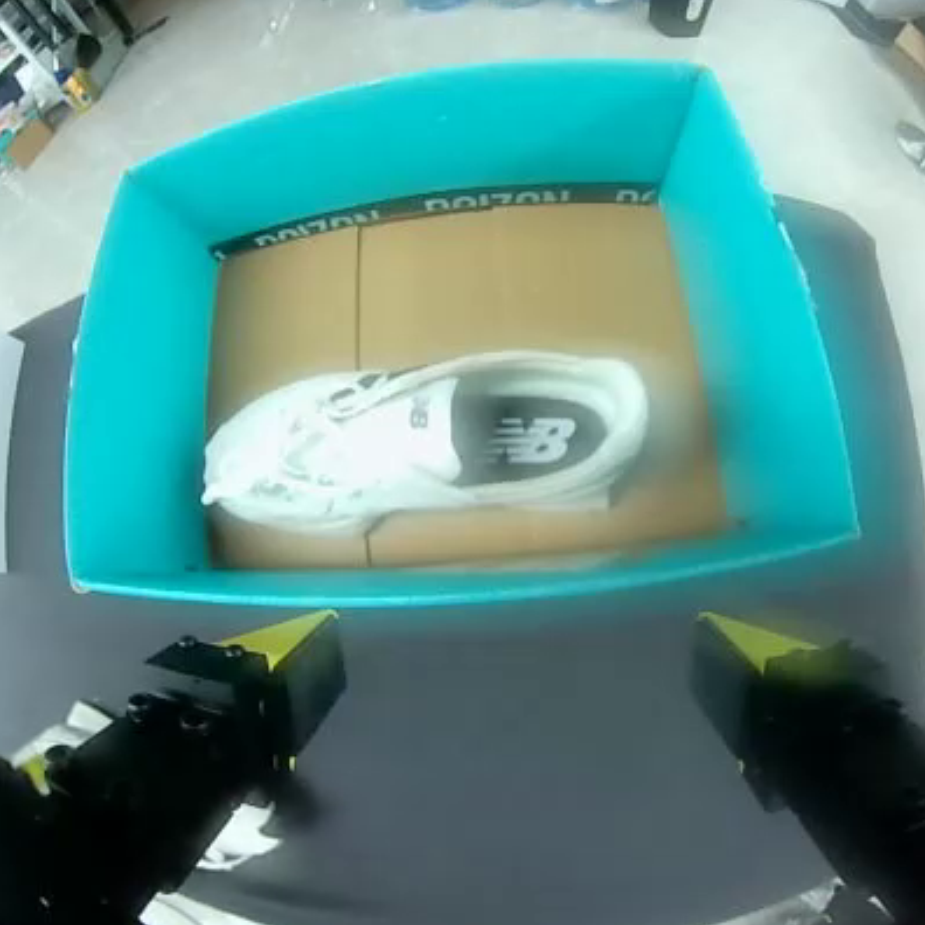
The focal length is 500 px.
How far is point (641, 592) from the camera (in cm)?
32.7
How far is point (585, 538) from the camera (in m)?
0.327
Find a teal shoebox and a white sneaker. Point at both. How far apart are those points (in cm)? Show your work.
Teal shoebox: pixel (505, 131), depth ≈ 28.2 cm
White sneaker: pixel (335, 454), depth ≈ 24.9 cm
Gap in the image plane ≈ 23.1 cm
Depth gap = 28.2 - 24.9 = 3.3 cm
Straight-line distance = sqrt(gap in the image plane^2 + depth gap^2) = sqrt(23.1^2 + 3.3^2) = 23.3 cm
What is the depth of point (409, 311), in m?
0.354
